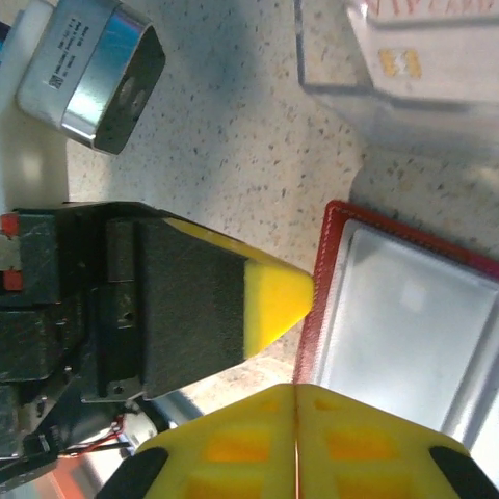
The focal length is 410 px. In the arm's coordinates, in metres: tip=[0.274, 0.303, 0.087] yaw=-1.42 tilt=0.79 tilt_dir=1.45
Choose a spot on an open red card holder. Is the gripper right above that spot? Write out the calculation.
Open red card holder: pixel (415, 312)
Spot straight below the gripper: (435, 315)
Error right in the image: about -0.007 m
Error up in the image: about -0.001 m
Image right, in the arm's axes = (cos(yaw), sin(yaw)) = (cos(-1.42), sin(-1.42)) = (0.150, -0.989)
Image up, in the arm's axes = (-sin(yaw), cos(yaw)) = (0.989, 0.150)
Move = error right * image right + error up * image up = -0.007 * (0.150, -0.989) + (-0.001) * (0.989, 0.150) = (-0.002, 0.007) m
Goal = tip + move = (0.274, 0.303) + (-0.002, 0.007) = (0.272, 0.310) m
Distance to move = sqrt((-0.002)^2 + 0.007^2) = 0.007 m
Lined up (within 0.02 m)? 0.007 < 0.02, so yes
